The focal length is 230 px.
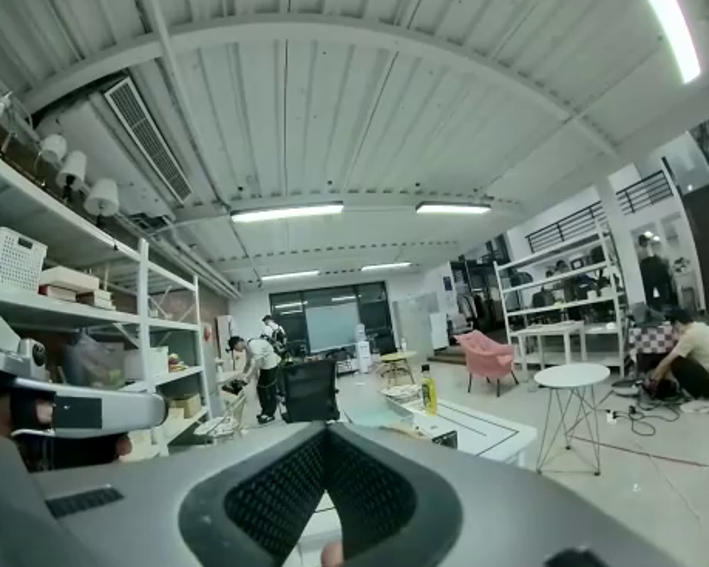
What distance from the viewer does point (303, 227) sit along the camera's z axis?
364.7 centimetres

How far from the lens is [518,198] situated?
141.32 inches

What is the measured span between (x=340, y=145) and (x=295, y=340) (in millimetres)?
3913

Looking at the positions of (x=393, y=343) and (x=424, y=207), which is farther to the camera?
(x=393, y=343)

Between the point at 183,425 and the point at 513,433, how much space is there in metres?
2.043

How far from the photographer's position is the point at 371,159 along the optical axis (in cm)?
241.9

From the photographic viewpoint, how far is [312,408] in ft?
6.042

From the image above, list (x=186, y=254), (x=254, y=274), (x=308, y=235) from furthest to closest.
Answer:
1. (x=254, y=274)
2. (x=308, y=235)
3. (x=186, y=254)

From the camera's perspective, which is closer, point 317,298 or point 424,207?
point 424,207

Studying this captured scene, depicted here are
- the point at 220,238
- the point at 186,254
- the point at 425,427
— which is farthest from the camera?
the point at 220,238

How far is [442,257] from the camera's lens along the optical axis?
16.976ft

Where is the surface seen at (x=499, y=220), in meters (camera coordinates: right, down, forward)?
(2.792, -1.246, 4.170)

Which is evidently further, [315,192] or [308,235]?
[308,235]

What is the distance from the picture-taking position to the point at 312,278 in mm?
5069

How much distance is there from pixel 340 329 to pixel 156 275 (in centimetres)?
389.8

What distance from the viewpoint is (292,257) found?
4.547 metres

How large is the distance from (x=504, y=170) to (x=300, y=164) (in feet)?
8.694

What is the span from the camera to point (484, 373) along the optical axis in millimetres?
2884

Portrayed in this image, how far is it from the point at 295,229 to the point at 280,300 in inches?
76.07

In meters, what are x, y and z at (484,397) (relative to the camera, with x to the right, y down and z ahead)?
(1.752, 1.457, 2.701)

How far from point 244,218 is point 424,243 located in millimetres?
3988

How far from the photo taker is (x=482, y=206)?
9.981ft

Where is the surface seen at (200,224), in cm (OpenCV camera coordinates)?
(-212.3, -87.1, 281.9)
